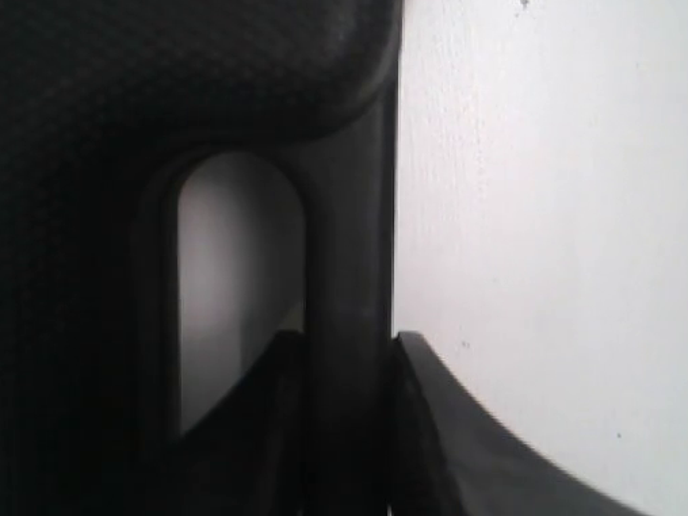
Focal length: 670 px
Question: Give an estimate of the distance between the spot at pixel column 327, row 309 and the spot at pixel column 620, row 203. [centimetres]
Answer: Measured point to point, the spot at pixel column 327, row 309 and the spot at pixel column 620, row 203 are 8.6 centimeters apart.

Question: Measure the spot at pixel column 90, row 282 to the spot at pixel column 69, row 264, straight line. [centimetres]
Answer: The actual distance between the spot at pixel column 90, row 282 and the spot at pixel column 69, row 264 is close to 0.4 centimeters.

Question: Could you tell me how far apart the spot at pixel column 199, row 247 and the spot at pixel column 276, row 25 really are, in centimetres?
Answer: Between the spot at pixel column 199, row 247 and the spot at pixel column 276, row 25, the distance is 6.9 centimeters.

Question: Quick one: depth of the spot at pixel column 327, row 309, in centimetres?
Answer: From the lens, the spot at pixel column 327, row 309 is about 9.7 centimeters away.

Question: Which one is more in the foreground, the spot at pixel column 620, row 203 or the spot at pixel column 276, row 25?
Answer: In the comparison between the spot at pixel column 620, row 203 and the spot at pixel column 276, row 25, the closer to the camera is the spot at pixel column 276, row 25.

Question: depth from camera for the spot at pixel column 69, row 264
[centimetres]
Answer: The range from the camera to the spot at pixel column 69, row 264 is 9.1 centimeters.

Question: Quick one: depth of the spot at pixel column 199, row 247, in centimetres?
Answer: Along the camera's viewing axis, the spot at pixel column 199, row 247 is 14.3 centimeters out.

